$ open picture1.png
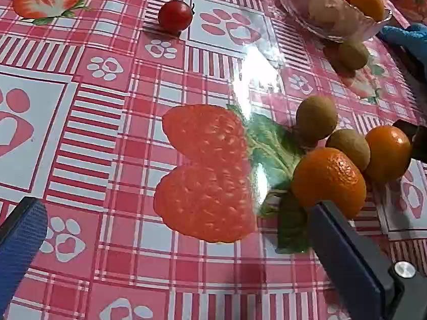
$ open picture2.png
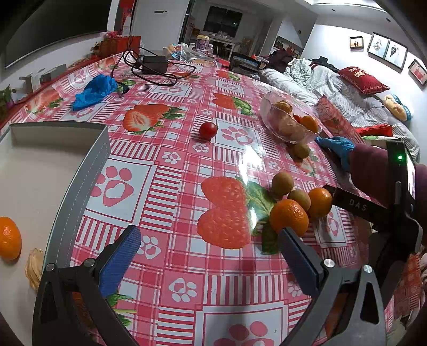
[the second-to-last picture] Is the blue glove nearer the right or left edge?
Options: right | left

right

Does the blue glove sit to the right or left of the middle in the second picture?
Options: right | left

right

